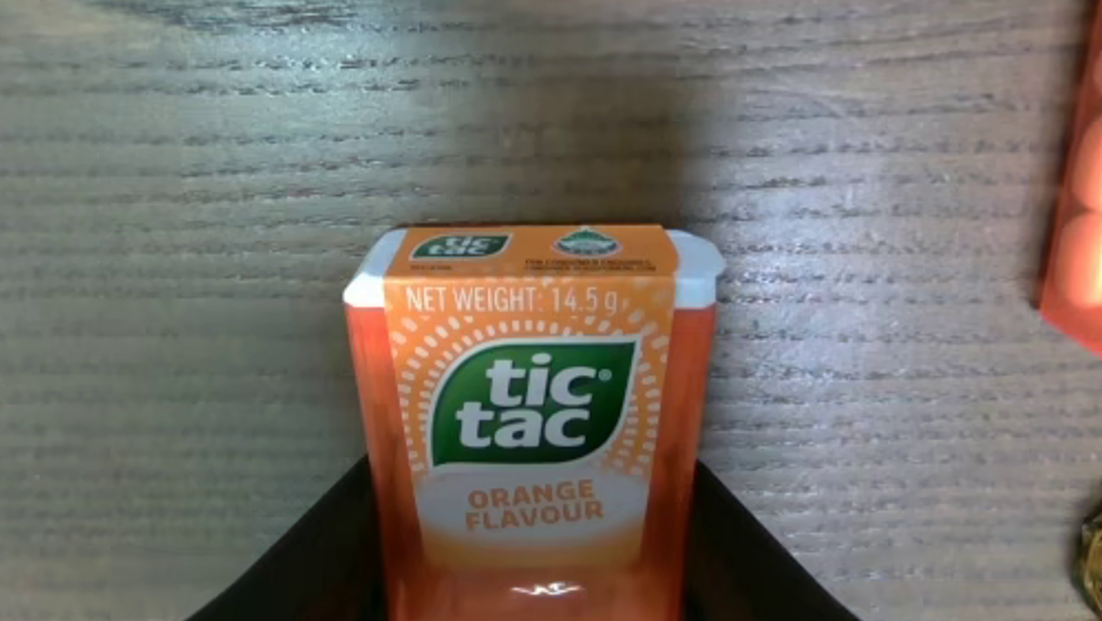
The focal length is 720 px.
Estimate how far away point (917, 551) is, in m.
0.103
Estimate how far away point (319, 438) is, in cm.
9.6
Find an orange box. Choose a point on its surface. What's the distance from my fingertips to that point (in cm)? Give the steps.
Where the fingertips would meet: at (520, 503), depth ≈ 9.6 cm
Orange box: at (531, 328), depth ≈ 7.2 cm
Forward = object depth − fingertip depth = 7.2 − 9.6 = -2.4 cm
Right of the fingertips ≈ 0.1 cm
Down from the fingertips ≈ -2.7 cm
Distance = √(forward² + right² + down²) = √((-2.4)² + 0.1² + (-2.7)²) = 3.6 cm
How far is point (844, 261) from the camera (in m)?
0.090
